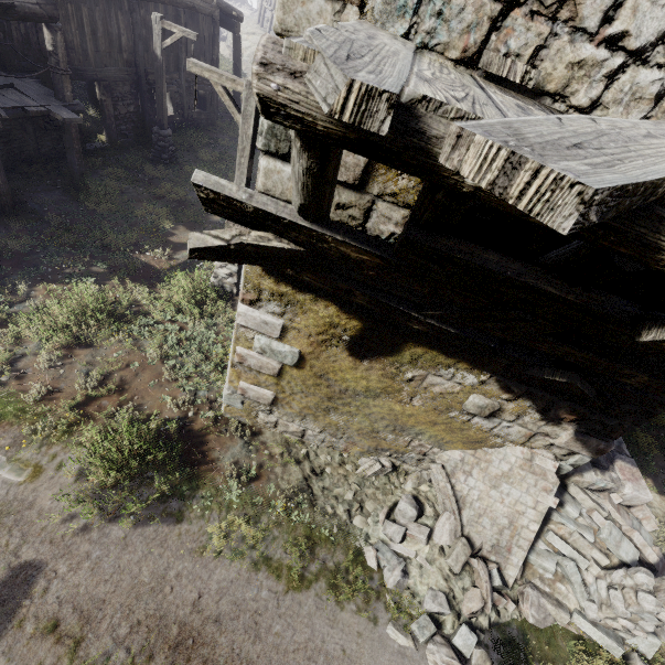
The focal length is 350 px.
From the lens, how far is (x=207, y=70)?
22.1ft

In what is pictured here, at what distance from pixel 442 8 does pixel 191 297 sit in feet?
27.1

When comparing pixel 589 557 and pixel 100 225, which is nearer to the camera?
pixel 589 557

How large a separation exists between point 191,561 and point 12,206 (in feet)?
36.2

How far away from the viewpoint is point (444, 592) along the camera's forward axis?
5.50 metres

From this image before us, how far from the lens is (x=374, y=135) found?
1469 millimetres

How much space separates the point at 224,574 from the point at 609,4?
7.29 m

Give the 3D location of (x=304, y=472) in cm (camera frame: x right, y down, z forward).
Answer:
(-52, 263, 664)

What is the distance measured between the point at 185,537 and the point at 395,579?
3280 millimetres

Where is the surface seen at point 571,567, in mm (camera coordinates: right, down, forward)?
(3918, 3852, 5861)

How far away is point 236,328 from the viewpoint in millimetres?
5330

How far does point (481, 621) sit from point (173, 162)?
17519 mm

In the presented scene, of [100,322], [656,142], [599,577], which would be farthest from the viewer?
[100,322]

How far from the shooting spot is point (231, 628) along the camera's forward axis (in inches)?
187

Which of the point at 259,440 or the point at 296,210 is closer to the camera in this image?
the point at 296,210

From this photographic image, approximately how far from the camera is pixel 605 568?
20.3 feet

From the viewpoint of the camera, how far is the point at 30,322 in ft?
23.6

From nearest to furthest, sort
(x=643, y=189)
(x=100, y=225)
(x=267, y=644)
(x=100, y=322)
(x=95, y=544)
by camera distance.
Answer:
(x=643, y=189) < (x=267, y=644) < (x=95, y=544) < (x=100, y=322) < (x=100, y=225)

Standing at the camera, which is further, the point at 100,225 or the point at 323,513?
the point at 100,225

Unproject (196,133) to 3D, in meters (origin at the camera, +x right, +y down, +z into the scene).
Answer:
(-6.46, -9.42, 16.62)

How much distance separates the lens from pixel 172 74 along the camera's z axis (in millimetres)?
15442

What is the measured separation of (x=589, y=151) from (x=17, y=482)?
298 inches

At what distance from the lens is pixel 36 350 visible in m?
7.29
